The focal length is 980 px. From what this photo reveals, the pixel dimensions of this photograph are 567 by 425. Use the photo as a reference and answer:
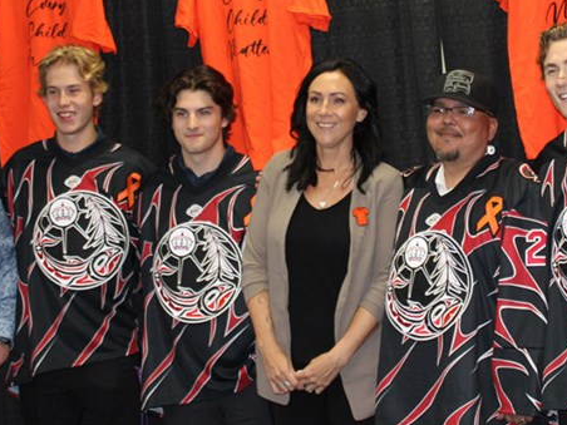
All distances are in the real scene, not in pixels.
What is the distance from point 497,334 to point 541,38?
0.87 metres

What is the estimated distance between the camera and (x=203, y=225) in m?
3.14

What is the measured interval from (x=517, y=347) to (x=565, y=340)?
0.13 metres

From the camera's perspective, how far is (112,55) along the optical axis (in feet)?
13.4

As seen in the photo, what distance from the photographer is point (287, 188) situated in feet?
9.74

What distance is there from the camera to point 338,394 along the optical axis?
111 inches

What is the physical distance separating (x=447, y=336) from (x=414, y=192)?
0.45 m

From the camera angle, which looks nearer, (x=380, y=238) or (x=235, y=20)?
(x=380, y=238)

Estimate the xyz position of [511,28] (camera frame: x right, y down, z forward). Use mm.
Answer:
(798, -647, 3392)

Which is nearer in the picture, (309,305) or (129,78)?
(309,305)

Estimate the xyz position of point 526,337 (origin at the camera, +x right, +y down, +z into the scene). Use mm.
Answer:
(661, 342, 2631)

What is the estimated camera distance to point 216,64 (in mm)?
3762

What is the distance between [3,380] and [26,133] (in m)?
1.03

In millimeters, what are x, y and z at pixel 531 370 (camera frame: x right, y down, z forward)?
(674, 430, 2626)

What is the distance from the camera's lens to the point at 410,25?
12.0ft

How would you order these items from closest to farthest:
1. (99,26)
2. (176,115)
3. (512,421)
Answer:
(512,421) → (176,115) → (99,26)

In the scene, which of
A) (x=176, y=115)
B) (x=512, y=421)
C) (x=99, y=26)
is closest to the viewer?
(x=512, y=421)

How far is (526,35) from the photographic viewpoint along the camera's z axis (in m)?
3.36

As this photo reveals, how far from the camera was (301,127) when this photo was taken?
3036 mm

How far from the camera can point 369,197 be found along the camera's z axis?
2870 mm

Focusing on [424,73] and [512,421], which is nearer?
[512,421]

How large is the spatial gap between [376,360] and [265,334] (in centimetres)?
33

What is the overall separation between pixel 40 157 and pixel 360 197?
46.9 inches
